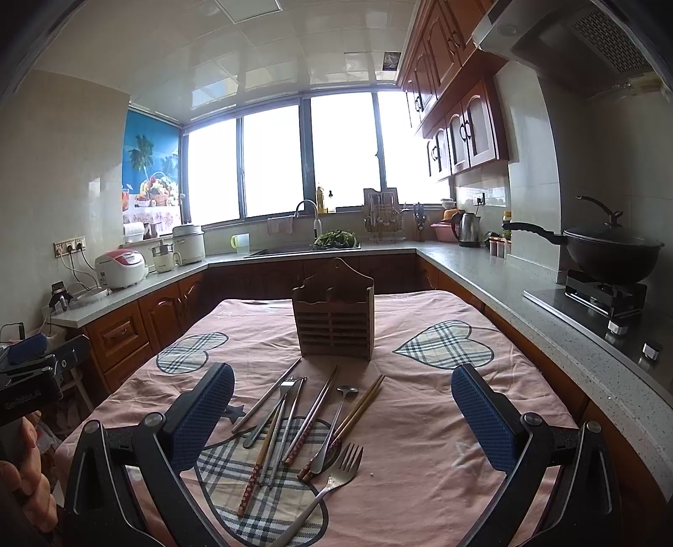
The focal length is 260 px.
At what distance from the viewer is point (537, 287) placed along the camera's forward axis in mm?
626

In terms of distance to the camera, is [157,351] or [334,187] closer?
[157,351]

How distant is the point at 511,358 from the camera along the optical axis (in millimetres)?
396

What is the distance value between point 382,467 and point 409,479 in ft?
0.119

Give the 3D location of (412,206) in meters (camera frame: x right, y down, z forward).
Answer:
(0.602, -0.701, 2.090)

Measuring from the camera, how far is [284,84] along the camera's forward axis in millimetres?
1748

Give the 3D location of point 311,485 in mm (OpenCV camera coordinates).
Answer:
(-33, 214, 222)

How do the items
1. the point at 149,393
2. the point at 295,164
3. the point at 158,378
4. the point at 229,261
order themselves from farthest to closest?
1. the point at 295,164
2. the point at 229,261
3. the point at 158,378
4. the point at 149,393

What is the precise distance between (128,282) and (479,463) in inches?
64.07

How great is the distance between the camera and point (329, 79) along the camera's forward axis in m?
1.733

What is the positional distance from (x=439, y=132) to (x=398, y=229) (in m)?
0.814

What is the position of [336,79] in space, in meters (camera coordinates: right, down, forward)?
(-0.053, -1.859, 1.747)

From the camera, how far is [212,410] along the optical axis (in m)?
0.082

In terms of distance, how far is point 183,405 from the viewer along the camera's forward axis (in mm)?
70

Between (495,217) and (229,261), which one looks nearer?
(495,217)

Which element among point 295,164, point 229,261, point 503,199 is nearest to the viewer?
point 503,199

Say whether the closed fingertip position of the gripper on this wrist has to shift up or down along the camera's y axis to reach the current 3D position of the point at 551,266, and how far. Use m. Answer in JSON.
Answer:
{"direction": "up", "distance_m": 0.111}

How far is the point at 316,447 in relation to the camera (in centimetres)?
28.0

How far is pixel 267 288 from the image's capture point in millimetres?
1686

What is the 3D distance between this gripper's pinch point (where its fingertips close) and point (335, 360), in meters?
0.371

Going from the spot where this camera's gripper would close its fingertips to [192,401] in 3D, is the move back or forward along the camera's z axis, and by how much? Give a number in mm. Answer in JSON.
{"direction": "back", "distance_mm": 56}

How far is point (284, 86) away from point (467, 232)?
2.008 metres

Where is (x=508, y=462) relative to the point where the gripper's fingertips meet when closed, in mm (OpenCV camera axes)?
(49, 16, -76)

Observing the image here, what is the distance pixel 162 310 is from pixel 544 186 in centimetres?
185.7

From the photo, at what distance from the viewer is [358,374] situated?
1.429 feet

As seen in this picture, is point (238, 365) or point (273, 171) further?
point (273, 171)

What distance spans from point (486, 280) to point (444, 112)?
1196 millimetres
